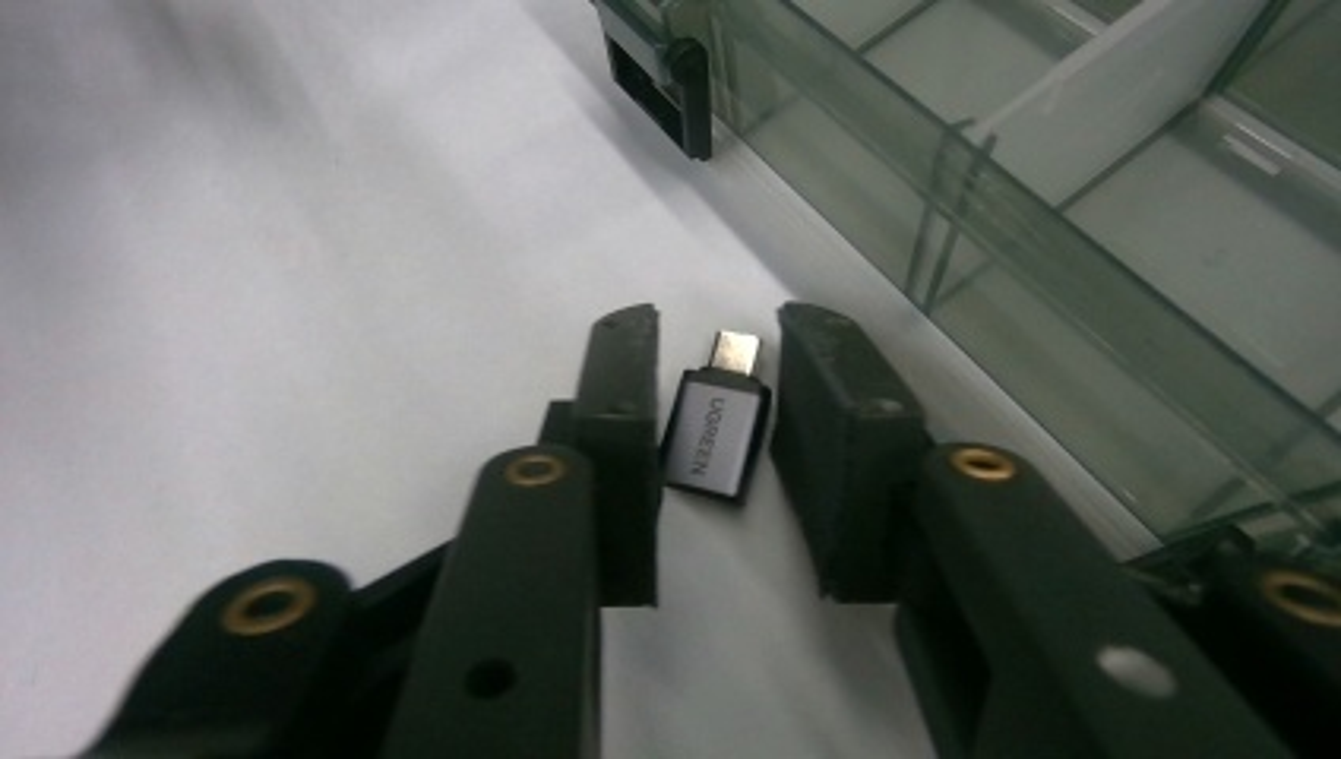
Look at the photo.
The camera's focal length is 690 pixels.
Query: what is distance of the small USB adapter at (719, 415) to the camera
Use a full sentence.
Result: The small USB adapter at (719, 415) appears at a camera distance of 10 centimetres.
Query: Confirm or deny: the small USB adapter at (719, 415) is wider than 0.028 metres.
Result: nope
